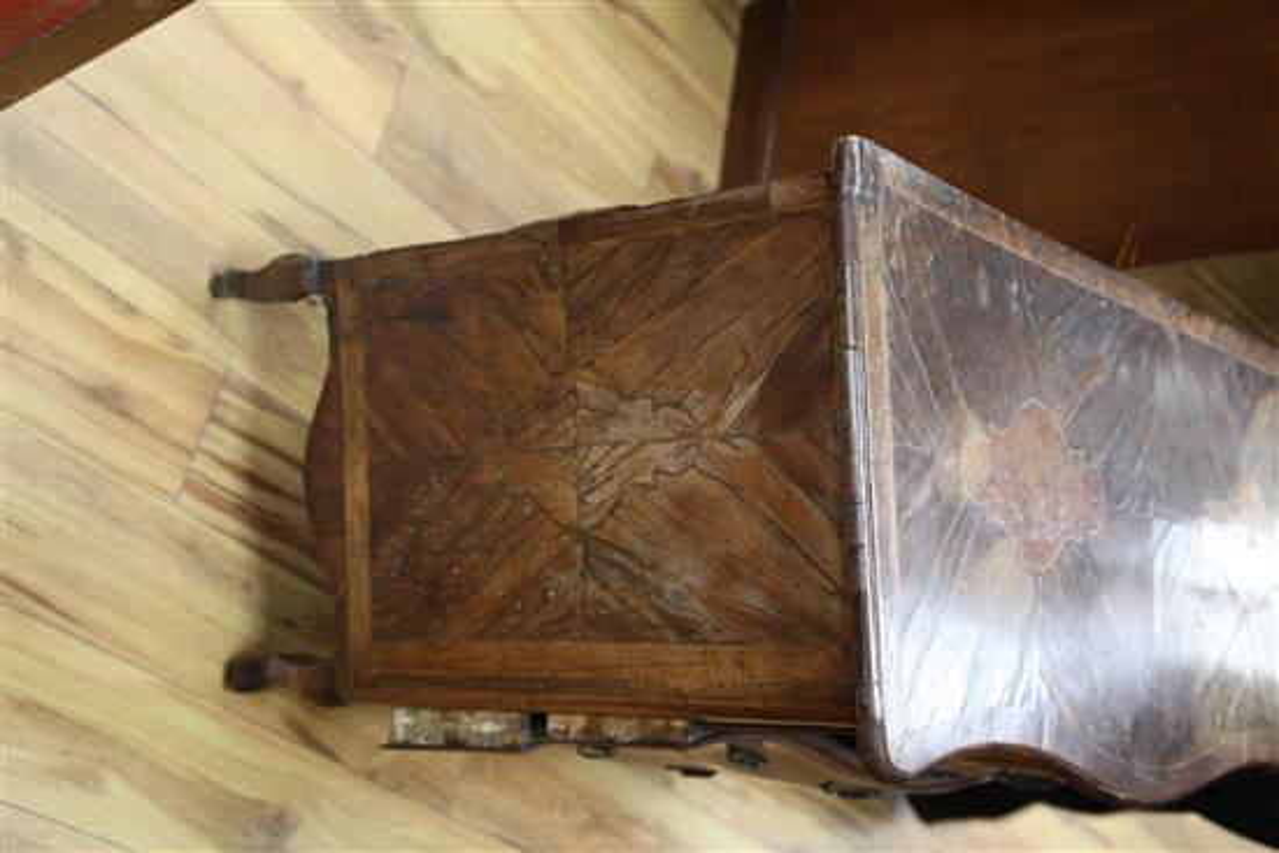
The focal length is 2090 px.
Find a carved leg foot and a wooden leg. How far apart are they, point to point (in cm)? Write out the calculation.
Carved leg foot: at (284, 675), depth ≈ 241.1 cm
Wooden leg: at (270, 282), depth ≈ 244.4 cm
Gap across the image ≈ 45.6 cm
Depth gap = 244.4 - 241.1 = 3.3 cm
Total distance = sqrt(gap across the image^2 + depth gap^2) = sqrt(45.6^2 + 3.3^2) = 45.7 cm
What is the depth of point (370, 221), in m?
2.70
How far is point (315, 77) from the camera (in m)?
2.67
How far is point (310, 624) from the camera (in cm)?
256.8
